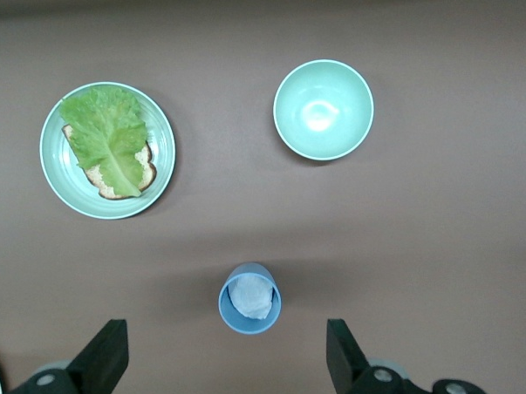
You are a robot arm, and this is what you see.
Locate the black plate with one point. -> No black plate in this image.
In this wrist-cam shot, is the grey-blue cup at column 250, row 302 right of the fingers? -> Yes.
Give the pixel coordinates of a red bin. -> Not visible.
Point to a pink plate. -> No pink plate visible.
